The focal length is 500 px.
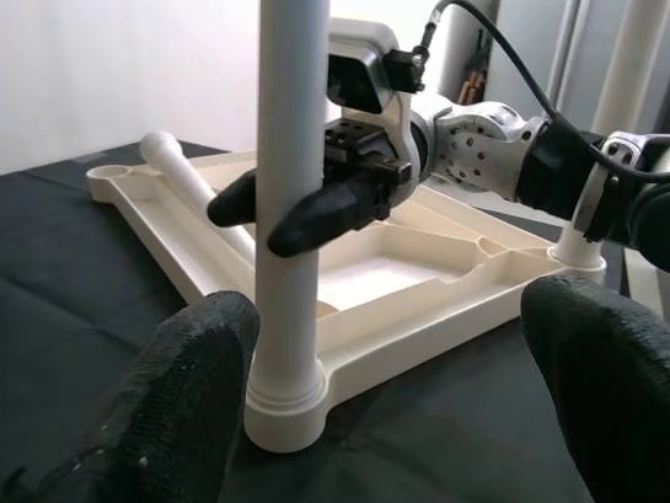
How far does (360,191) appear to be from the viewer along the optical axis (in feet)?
0.891

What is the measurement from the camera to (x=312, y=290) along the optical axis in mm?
267

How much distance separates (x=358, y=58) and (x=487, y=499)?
25.3 cm

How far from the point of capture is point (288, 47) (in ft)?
0.719

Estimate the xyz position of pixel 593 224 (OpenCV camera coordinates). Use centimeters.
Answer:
(16.5, -1.7, 31.4)

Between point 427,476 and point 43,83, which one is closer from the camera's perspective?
point 427,476

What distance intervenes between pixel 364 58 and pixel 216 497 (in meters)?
0.231

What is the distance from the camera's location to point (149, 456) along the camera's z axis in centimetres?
6.0

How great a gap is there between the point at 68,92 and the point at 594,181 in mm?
731

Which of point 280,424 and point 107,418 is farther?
point 280,424

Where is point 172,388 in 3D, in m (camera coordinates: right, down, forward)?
(-0.021, 0.018, 0.068)

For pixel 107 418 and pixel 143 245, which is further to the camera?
pixel 143 245

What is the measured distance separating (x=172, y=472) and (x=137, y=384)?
0.49 inches

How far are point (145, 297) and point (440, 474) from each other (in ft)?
0.914

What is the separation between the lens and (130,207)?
0.511 metres

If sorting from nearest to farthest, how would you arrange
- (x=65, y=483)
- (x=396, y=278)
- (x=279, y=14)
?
(x=65, y=483) → (x=279, y=14) → (x=396, y=278)

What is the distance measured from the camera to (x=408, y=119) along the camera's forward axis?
303mm

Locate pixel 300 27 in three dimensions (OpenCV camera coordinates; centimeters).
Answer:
(-1.5, -9.6, 21.6)

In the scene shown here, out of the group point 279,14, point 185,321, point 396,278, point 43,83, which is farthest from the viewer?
point 43,83

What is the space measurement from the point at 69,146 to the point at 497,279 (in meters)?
0.650

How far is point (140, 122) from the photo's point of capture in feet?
2.779

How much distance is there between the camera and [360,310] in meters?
0.359

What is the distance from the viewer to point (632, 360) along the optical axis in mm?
67
